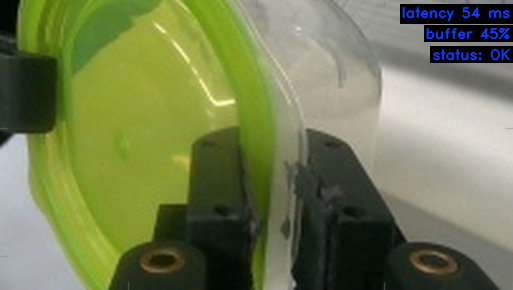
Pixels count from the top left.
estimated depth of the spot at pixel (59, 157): 0.166m.
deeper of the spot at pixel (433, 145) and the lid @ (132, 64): The spot at pixel (433, 145).
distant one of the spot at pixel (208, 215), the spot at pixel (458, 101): The spot at pixel (458, 101).
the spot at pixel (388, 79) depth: 0.382m.
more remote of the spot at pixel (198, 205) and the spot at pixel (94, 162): The spot at pixel (94, 162).
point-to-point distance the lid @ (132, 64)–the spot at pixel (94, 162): 0.038m.
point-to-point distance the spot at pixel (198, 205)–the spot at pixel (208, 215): 0.003m.
